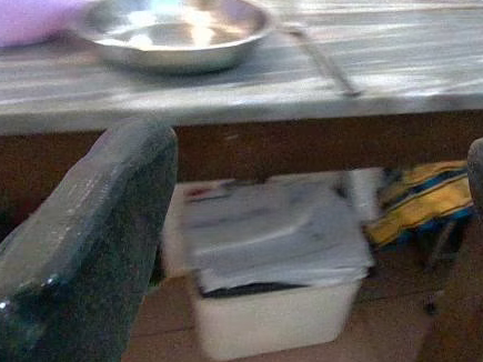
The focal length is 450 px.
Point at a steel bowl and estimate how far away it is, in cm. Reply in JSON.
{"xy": [174, 27], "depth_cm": 38.8}
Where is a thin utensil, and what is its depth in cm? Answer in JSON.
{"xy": [321, 59], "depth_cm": 38.5}
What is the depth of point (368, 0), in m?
0.565
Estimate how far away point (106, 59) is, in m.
0.325
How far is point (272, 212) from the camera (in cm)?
87.6
